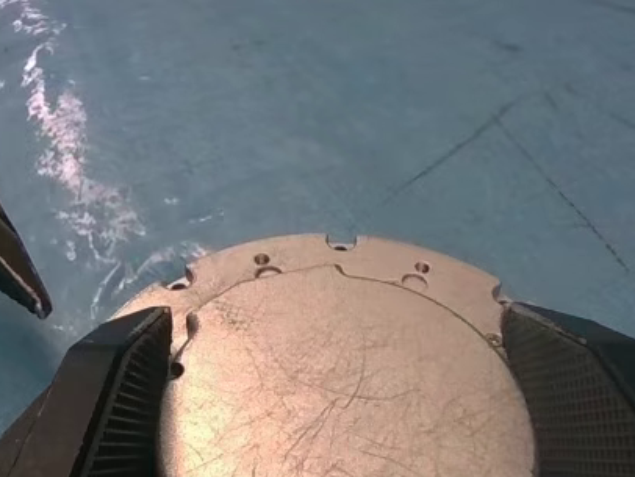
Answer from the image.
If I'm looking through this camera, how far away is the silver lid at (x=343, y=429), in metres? around 0.088 m
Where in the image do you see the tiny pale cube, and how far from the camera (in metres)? can't see any tiny pale cube
